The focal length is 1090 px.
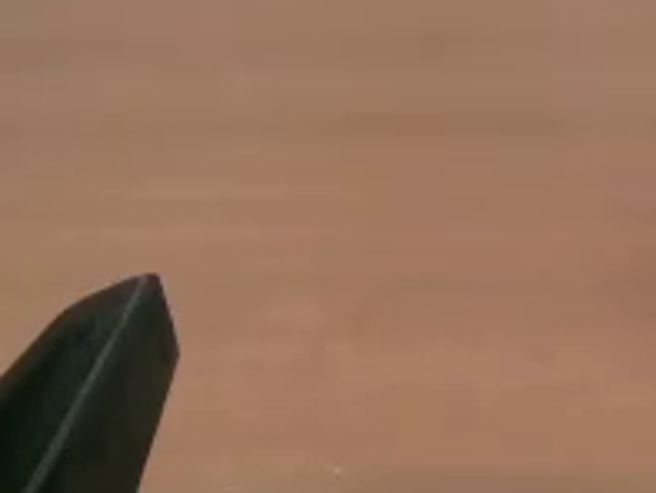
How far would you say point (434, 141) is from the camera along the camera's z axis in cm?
59.3

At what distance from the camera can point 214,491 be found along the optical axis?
414mm

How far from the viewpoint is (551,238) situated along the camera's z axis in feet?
1.674

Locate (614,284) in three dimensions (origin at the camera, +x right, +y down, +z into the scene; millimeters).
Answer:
(129, 17, 477)

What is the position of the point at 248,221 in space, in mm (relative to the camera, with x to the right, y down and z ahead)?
(-37, -11, 545)

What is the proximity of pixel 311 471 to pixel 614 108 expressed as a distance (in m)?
0.307

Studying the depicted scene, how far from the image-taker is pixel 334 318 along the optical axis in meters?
0.477

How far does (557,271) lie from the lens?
19.30 inches

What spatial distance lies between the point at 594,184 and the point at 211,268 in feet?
0.639

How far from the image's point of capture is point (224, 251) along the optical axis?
0.526 meters

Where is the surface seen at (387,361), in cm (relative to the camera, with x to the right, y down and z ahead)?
(2.5, 4.8, 45.1)

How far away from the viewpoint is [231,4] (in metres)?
0.759

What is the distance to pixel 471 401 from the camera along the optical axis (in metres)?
0.427

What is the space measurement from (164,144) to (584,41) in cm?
26.7

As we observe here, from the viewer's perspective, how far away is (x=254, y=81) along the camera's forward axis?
2.175ft
